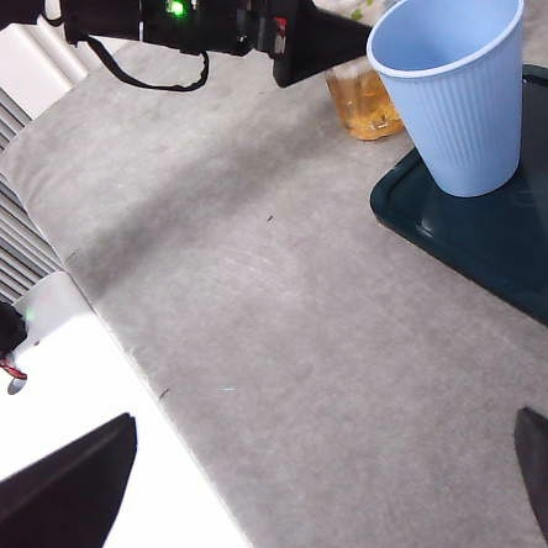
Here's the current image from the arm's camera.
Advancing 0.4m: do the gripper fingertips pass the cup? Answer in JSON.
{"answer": true}

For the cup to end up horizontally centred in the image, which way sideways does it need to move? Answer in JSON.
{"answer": "left"}

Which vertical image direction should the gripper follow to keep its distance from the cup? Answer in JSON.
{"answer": "down"}

